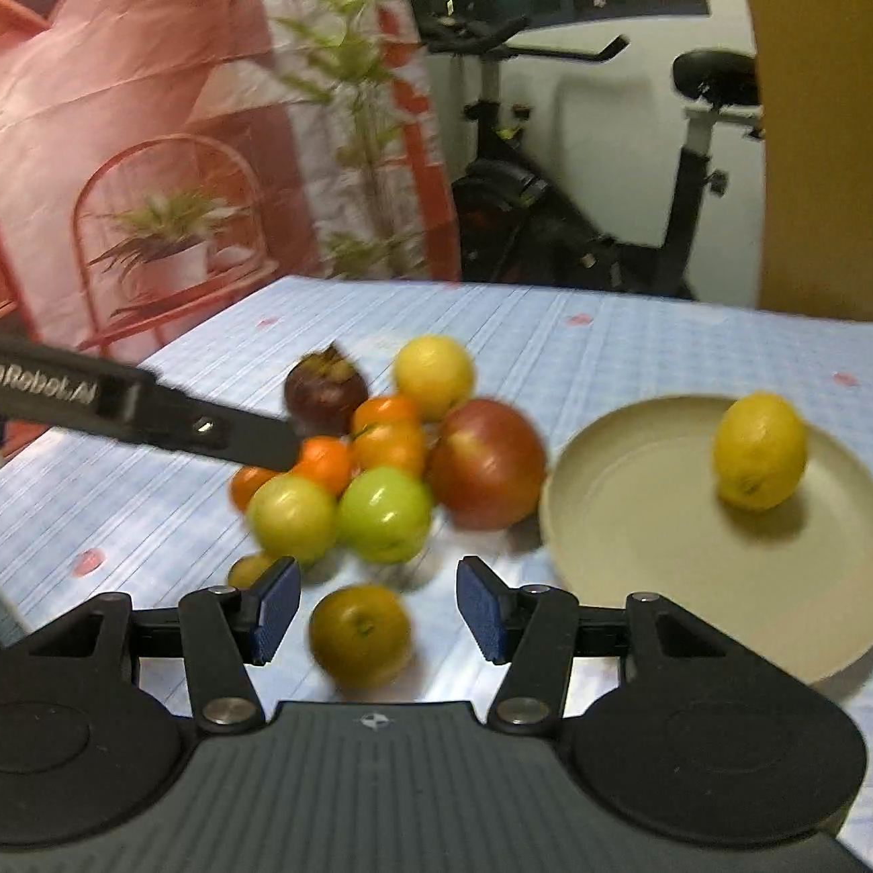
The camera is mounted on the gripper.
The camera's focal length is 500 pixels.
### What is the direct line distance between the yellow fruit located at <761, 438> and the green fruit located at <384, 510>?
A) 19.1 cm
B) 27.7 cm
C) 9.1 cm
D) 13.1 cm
A)

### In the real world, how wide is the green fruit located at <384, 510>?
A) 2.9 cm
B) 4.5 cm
B)

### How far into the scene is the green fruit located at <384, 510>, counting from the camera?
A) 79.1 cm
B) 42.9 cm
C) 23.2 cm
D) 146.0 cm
C)

